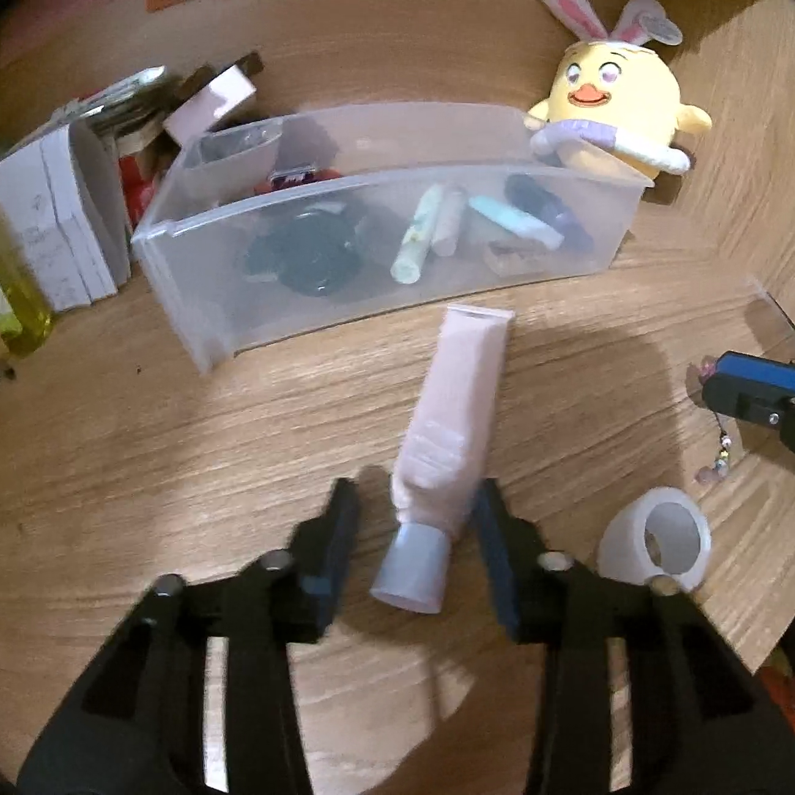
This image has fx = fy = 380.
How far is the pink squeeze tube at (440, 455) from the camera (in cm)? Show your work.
Real span ≈ 3.0 cm
Edge pixels: (401, 443), (484, 469)
Span in pixels = √((484 - 401)² + (469 - 443)²) = 87 px
Depth = focal length × real span / span in pixels = 380 × 3.0 / 87 = 13.1 cm
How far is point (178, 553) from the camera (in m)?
0.11
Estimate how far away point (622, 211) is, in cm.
17.6
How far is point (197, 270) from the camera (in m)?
0.12
